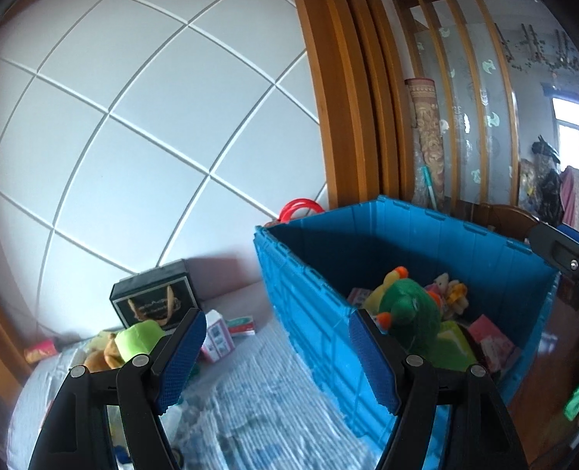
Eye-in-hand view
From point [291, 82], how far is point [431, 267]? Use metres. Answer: roughly 0.807 meters
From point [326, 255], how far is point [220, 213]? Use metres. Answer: roughly 0.397 meters
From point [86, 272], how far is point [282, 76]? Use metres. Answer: roughly 1.019 meters
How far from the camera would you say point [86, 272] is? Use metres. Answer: 0.598 meters.
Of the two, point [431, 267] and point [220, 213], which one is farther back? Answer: Point [220, 213] lies farther out.
